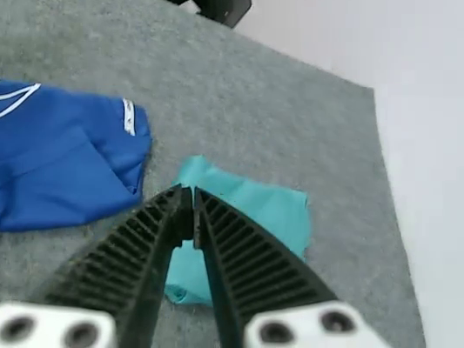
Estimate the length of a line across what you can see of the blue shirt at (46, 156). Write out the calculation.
True size ~ 13.5 cm
Edges: (46, 87), (46, 228)
Size in pixels = 228 - 87 = 141 px
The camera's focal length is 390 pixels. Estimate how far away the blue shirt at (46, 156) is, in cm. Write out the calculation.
Distance = focal length * true size / size in pixels = 390 * 13.5 / 141 = 37.3 cm
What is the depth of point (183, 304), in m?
0.380
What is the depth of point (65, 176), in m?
0.363
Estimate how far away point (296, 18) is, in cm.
106.7
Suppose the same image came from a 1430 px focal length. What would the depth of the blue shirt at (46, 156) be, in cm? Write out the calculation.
Distance = focal length * true size / size in pixels = 1430 * 13.5 / 141 = 136.9 cm
